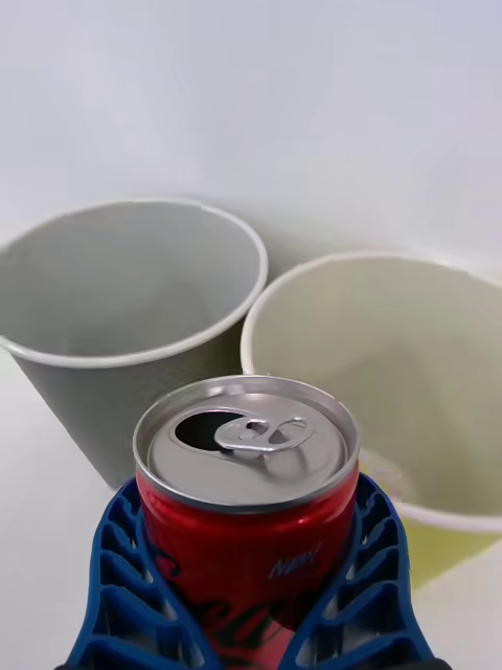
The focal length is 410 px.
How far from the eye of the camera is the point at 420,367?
1.055 ft

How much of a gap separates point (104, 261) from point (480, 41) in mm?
308

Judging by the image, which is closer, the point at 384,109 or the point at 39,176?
the point at 384,109

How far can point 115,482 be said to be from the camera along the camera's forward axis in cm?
38.0

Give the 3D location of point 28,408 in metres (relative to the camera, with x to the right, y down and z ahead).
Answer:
(-0.252, 0.082, 0.471)

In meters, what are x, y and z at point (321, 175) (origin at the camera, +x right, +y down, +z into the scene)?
(0.055, -0.120, 0.301)

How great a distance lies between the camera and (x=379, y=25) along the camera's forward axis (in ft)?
0.756

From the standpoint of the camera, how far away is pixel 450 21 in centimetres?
21.5

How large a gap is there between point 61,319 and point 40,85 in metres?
0.228

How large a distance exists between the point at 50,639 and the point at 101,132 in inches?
17.03

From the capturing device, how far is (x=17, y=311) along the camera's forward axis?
30.8cm

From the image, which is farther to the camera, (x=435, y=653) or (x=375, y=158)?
(x=435, y=653)

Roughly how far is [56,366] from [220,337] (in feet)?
0.316

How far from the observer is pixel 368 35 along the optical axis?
0.235 m

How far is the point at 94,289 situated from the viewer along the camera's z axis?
37.3 centimetres

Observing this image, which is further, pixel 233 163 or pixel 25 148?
pixel 25 148

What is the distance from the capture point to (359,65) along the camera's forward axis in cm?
24.7
